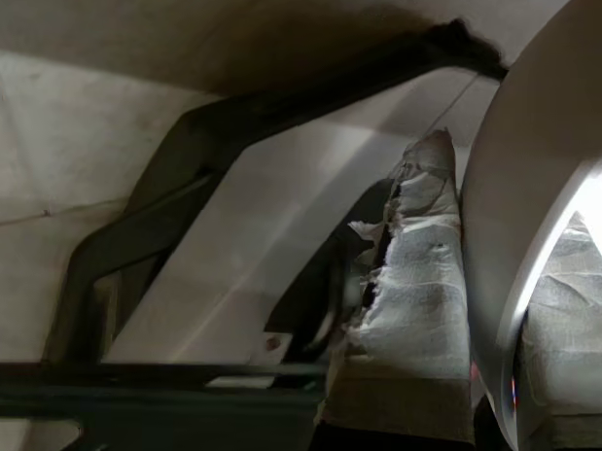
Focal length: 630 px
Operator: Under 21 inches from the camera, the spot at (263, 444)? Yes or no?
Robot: Yes.
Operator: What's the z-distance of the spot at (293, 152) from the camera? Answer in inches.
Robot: 17.3 inches.
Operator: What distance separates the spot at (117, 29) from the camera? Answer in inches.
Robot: 23.9 inches.
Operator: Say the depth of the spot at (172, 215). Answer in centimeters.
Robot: 46.7 centimeters.
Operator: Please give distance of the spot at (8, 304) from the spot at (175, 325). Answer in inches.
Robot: 12.4 inches.
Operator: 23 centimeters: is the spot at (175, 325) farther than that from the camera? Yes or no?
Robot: Yes.
